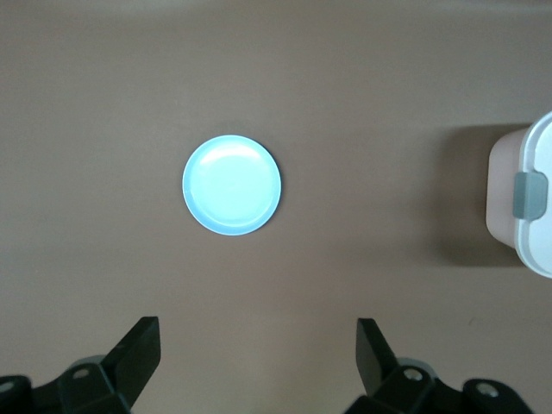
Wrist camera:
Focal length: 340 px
Input: Work out how far the blue plate located at (230, 185) is from the camera's viewpoint.
Output: Approx. 631 mm.
Input: Tell me if the spot at pixel (65, 108) is nearer to the camera than 1000 mm.
Output: Yep.
Input: Farther one, the handle located at (527, 216) or the spot at pixel (30, 122)?
Output: The spot at pixel (30, 122).
